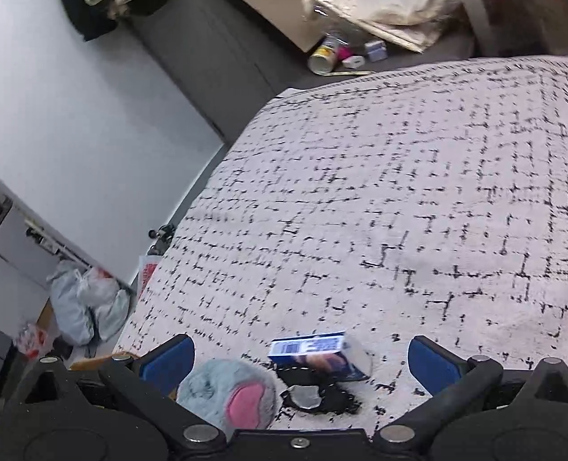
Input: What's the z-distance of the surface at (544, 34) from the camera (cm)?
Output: About 50.1 centimetres.
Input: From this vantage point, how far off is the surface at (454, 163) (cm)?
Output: Close to 33.1 centimetres.
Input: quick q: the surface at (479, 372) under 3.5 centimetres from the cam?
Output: no
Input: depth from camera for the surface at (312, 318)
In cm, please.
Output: About 31.5 centimetres.
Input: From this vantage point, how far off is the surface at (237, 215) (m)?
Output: 0.495 metres, roughly.
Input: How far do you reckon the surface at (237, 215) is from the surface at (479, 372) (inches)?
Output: My estimate is 17.5 inches.
